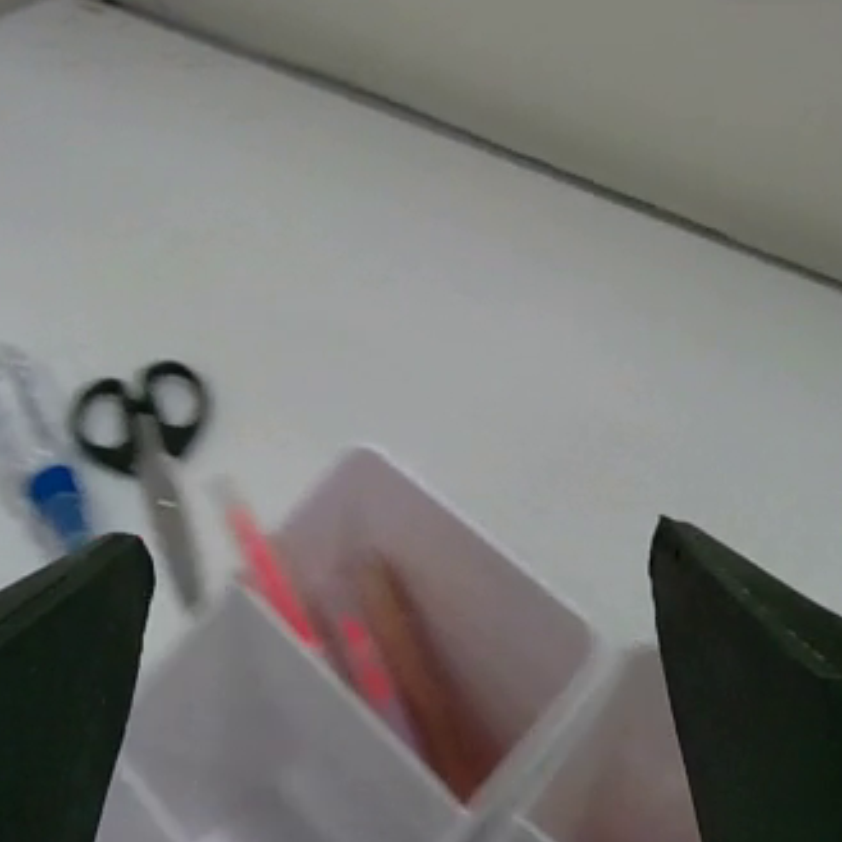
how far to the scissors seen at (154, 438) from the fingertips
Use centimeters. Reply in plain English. From the end effector fingertips to the scissors seen at (154, 438) it is 34.1 cm.
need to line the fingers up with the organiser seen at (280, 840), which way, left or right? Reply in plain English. The organiser seen at (280, 840) is positioned to the gripper's left.
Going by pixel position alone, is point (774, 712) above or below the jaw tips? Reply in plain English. In the image, point (774, 712) is below the jaw tips.
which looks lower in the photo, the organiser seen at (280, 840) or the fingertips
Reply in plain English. The organiser seen at (280, 840) is lower in the photo.
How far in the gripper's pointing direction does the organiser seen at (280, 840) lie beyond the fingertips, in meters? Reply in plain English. Ignoring sideways offset, the organiser seen at (280, 840) is ahead of the fingertips along the approach axis by 0.024 m.
